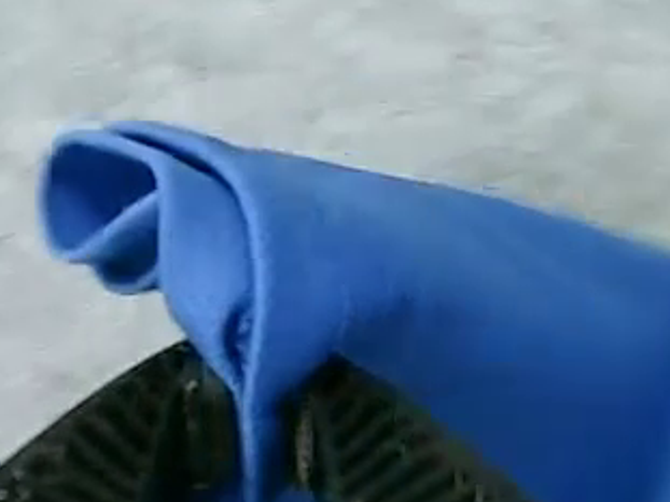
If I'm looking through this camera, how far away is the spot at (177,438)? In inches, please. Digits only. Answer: 4.5
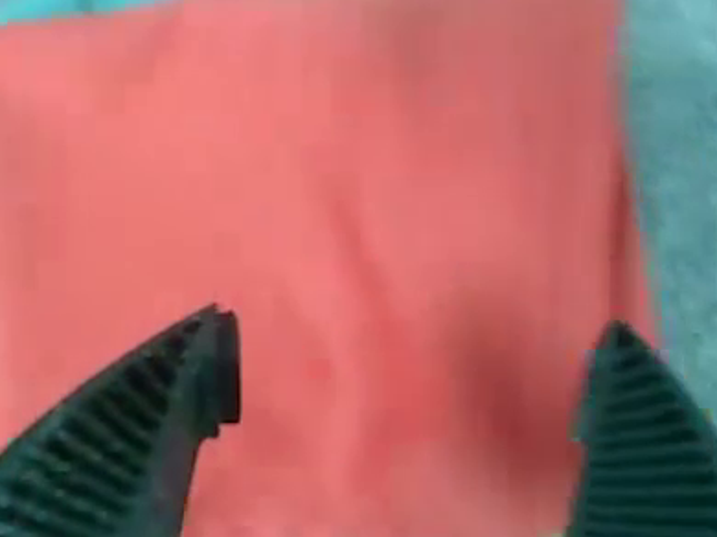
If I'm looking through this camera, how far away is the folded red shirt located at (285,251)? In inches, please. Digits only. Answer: 8.0
